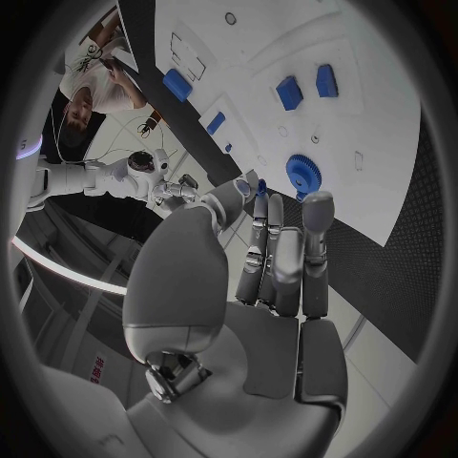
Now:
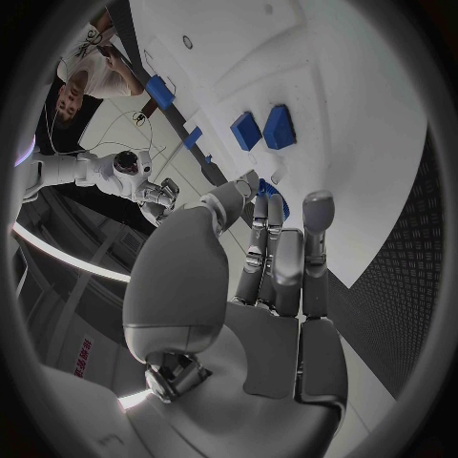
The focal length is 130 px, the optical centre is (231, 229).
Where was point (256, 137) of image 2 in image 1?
[298, 98]
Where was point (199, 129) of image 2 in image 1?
[223, 114]
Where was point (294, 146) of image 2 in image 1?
[335, 100]
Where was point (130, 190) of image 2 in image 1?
[146, 190]
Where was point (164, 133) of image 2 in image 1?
[168, 144]
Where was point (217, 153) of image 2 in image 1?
[240, 136]
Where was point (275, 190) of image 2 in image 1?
[307, 160]
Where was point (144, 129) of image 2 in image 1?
[148, 141]
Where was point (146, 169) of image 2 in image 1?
[163, 166]
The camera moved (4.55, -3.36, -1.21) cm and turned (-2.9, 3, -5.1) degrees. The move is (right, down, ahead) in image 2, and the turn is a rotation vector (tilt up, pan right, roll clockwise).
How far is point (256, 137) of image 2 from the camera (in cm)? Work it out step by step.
Match in image 1: (298, 98)
Lens distortion: too large to triangulate
Depth ~ 9.9 cm
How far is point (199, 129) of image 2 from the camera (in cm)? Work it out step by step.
Match in image 1: (223, 114)
Lens distortion: too large to triangulate
Depth ~ 20.0 cm
